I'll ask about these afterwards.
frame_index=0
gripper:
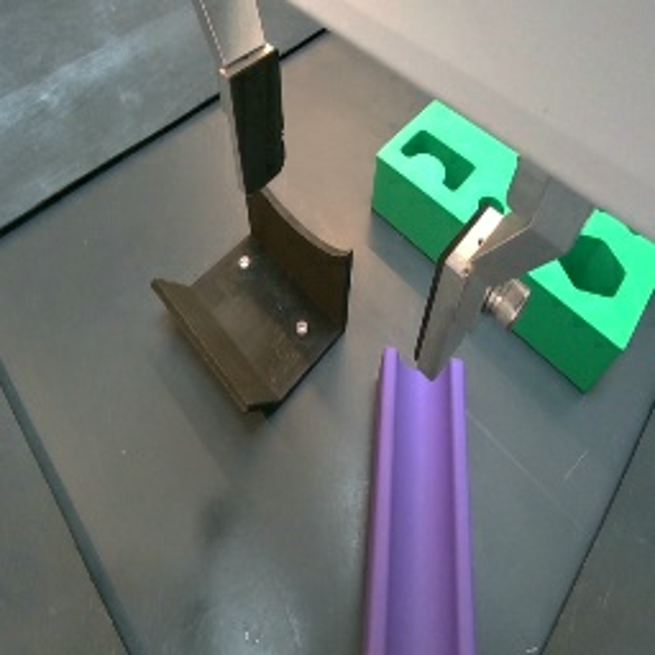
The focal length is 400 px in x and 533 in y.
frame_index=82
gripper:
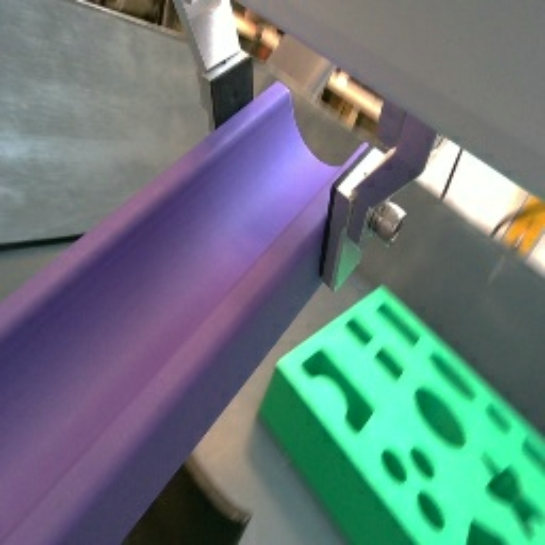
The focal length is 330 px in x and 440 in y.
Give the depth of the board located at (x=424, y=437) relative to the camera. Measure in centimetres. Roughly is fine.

29

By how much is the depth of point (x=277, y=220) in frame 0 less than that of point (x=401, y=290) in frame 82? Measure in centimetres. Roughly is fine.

19

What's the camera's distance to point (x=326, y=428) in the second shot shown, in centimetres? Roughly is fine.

25

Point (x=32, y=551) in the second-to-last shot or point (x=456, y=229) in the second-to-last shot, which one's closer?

point (x=32, y=551) in the second-to-last shot

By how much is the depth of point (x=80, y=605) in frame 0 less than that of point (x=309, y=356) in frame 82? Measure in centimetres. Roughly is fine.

7

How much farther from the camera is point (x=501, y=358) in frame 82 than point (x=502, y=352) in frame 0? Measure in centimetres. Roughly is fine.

11

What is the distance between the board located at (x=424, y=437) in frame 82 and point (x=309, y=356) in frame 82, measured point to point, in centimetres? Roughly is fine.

11

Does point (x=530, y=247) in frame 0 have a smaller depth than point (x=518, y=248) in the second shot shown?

yes

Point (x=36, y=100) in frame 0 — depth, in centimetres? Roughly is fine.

39

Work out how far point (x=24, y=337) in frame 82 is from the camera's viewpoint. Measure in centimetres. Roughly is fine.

14

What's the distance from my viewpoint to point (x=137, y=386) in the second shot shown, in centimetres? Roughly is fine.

15

